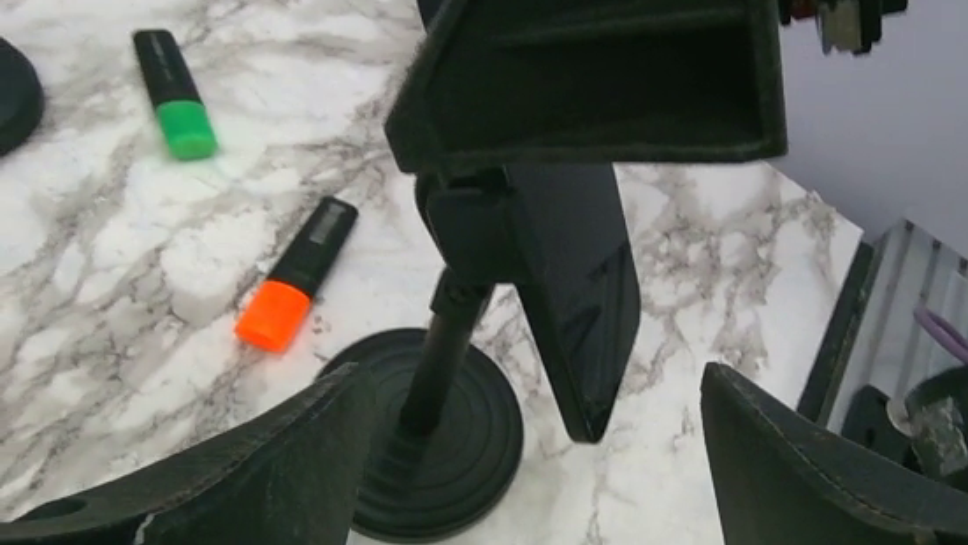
<question>With 12 o'clock as straight ahead, which is closer to the direction of the orange marker near (271, 320) for a viewer at the camera looking where it looks: 9 o'clock or 3 o'clock?
A. 9 o'clock
B. 3 o'clock</question>
<answer>A</answer>
<question>Which border of the frame, right or left, lies furthest from the orange marker near (271, 320)?
A. left
B. right</question>
<answer>B</answer>
<question>Compared with the spot now at the image centre, does the green marker near (181, 116) slip out of the picture later or earlier when the camera turns right?
A. earlier
B. later</question>
<answer>A</answer>
<question>Sorting by position in the frame with the highest in the image listed first, which of the green marker near (181, 116) or the orange marker near (271, 320) comes first?
A. the green marker
B. the orange marker</question>
<answer>A</answer>
<question>Is the pixel column number of the green marker near (181, 116) lower than that of the image's centre column?
A. no
B. yes</question>
<answer>B</answer>
